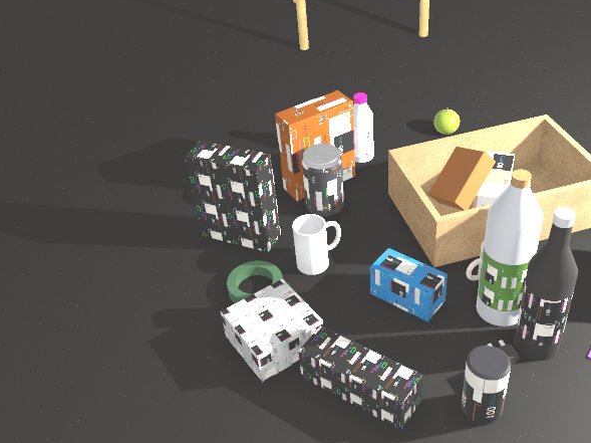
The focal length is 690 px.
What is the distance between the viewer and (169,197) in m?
1.65

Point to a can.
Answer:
[485,384]

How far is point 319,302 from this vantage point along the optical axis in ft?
4.41

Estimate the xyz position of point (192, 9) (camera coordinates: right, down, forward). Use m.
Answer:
(-0.378, -0.774, 2.513)

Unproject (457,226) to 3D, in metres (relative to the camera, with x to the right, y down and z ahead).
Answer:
(0.314, 0.010, 1.337)

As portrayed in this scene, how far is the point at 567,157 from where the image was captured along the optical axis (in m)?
1.50

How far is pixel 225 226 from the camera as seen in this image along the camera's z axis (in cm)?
147.5

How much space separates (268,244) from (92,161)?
62.0cm

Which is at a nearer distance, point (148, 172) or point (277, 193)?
point (277, 193)

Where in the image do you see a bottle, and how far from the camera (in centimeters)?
(362, 129), 162.9 centimeters

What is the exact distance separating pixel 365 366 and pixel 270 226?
0.43m

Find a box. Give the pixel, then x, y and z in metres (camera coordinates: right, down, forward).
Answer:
(462, 178), at (0.336, -0.087, 1.392)

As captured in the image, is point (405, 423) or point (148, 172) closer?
point (405, 423)

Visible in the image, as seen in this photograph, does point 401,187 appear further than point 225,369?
Yes

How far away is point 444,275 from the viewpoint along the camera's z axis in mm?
1270

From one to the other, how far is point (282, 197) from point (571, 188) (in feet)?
2.06

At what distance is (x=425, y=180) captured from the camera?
1575 millimetres

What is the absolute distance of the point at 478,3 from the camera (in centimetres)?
233.5

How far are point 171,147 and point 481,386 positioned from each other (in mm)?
1081

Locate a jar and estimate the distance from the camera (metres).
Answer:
(323, 179), 1.471 metres

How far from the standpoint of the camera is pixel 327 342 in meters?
1.17
